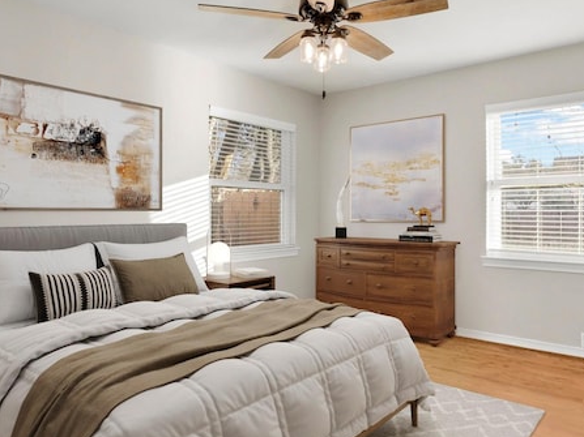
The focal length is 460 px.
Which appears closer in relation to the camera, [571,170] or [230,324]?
[230,324]

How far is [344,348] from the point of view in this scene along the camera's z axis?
2.19 meters

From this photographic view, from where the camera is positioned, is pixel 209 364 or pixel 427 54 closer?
pixel 209 364

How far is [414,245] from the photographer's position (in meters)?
4.25

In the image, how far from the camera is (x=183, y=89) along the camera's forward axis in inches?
166

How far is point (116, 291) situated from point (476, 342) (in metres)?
3.18

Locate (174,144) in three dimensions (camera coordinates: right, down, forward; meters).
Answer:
(-1.02, -0.65, 4.14)

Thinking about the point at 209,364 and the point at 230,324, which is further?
the point at 230,324

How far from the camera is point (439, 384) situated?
3220 millimetres

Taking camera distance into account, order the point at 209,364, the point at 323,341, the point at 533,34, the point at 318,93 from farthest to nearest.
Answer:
the point at 318,93
the point at 533,34
the point at 323,341
the point at 209,364

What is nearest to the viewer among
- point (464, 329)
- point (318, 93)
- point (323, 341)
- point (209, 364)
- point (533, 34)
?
point (209, 364)

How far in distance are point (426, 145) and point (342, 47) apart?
226 centimetres

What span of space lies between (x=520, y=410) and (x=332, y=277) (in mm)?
2449

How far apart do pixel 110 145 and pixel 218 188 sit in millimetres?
1157

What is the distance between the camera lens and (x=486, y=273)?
426cm

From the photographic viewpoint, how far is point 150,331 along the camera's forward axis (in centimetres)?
231

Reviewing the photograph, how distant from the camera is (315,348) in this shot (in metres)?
2.09

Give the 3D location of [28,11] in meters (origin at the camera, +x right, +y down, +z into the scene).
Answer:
(-1.78, -1.41, 3.30)

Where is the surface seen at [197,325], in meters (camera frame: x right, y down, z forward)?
(-0.47, 0.54, 2.37)

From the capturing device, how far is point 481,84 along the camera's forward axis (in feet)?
14.1

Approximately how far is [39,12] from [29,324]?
2134 millimetres

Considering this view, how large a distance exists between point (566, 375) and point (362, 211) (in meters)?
2.60

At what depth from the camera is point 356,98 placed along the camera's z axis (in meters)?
5.27
